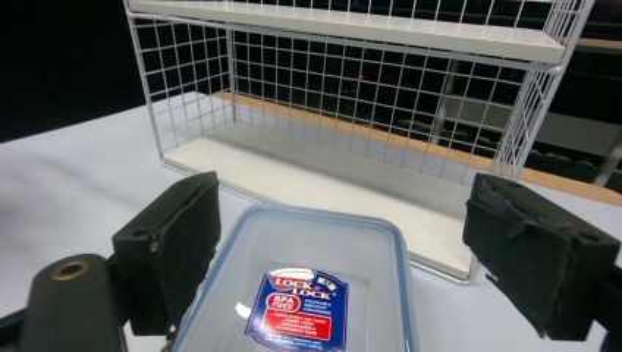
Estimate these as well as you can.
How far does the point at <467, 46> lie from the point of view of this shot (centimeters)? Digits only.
20.8
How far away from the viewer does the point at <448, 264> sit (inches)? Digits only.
11.1
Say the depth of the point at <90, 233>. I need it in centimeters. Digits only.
31.2
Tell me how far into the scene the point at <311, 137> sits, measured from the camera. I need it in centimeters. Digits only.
51.9
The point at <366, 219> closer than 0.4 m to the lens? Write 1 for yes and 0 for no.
1
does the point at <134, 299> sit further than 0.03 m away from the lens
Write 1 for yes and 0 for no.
1
